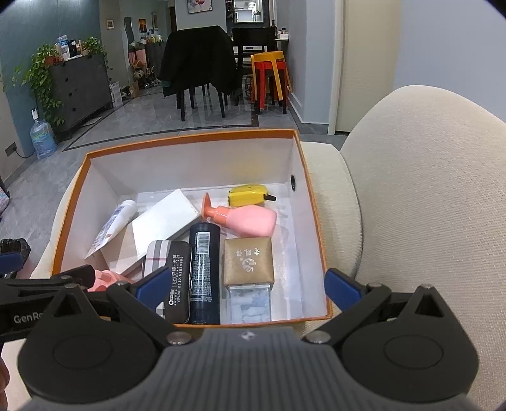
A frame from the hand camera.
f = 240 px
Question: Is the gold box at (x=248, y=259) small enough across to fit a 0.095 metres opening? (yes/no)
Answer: yes

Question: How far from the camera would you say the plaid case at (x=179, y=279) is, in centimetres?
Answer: About 26.1 centimetres.

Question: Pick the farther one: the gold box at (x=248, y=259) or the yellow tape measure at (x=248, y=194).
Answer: The yellow tape measure, by depth.

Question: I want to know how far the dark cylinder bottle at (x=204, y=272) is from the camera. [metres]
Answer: I'd estimate 0.276 metres.

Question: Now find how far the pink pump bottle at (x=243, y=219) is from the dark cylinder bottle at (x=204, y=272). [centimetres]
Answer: I get 8.1 centimetres.

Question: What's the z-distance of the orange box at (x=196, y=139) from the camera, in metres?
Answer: Close to 0.274 metres.

